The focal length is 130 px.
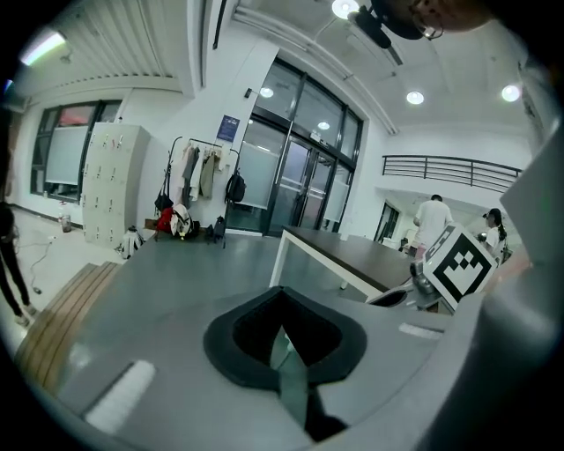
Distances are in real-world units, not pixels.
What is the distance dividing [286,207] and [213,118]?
2403 mm

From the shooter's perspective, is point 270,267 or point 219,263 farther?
point 270,267

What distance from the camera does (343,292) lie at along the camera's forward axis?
5.037 feet

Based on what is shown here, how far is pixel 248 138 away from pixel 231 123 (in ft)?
1.653

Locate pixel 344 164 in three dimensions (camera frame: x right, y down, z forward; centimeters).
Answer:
(193.0, -184.6, 372.5)

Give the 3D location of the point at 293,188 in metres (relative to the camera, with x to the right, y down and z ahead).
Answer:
(0.270, -0.870, 3.187)

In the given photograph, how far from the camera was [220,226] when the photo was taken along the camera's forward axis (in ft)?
6.645

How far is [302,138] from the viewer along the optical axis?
2.896 metres

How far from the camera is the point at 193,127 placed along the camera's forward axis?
1652 millimetres

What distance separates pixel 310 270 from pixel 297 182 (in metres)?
2.151

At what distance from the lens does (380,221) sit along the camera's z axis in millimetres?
5523

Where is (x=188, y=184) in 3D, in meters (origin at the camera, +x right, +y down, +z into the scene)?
(-1.313, -0.548, 1.605)

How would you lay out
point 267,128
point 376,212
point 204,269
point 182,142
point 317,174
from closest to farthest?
point 204,269 < point 182,142 < point 267,128 < point 317,174 < point 376,212

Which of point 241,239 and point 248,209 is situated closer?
point 241,239

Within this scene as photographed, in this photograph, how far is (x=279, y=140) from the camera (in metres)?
2.714

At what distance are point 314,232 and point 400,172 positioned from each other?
202.57 inches

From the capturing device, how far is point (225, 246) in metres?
1.959

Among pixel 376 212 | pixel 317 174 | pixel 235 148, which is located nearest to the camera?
pixel 235 148

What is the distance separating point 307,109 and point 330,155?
136.6cm

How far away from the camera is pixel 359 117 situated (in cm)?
360.0

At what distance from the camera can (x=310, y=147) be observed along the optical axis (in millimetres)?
3054

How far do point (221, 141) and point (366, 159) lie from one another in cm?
423.6

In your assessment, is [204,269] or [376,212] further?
[376,212]
